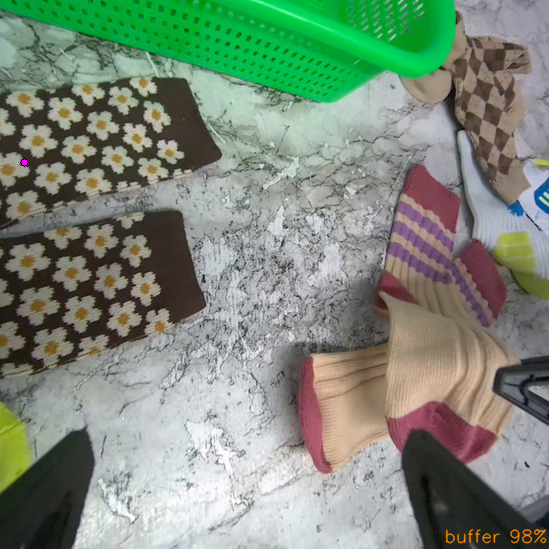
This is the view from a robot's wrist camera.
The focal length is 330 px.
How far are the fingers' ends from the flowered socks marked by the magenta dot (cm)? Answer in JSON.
{"value_cm": 19.7}
